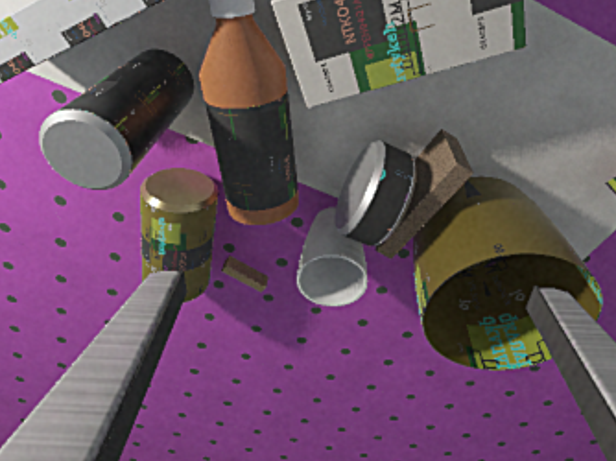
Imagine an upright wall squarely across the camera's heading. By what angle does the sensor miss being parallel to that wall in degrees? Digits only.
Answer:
51
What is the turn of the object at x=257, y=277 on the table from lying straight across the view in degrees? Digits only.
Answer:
35
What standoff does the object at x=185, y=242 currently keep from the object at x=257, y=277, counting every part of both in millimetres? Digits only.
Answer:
12
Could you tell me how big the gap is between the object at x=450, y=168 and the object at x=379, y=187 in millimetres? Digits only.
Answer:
6
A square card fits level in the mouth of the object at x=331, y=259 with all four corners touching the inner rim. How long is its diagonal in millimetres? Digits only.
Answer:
57
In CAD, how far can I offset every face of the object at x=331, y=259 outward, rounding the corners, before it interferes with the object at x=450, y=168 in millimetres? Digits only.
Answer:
12
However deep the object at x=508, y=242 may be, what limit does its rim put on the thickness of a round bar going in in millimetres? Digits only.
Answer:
130
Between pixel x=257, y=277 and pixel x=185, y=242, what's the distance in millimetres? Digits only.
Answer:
115
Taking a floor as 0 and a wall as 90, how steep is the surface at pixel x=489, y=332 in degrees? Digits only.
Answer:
88
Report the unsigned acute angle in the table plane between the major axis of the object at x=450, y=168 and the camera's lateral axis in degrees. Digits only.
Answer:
60
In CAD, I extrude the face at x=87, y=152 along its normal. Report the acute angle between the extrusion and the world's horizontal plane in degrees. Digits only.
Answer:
90
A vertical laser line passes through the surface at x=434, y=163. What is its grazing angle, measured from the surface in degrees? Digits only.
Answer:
0
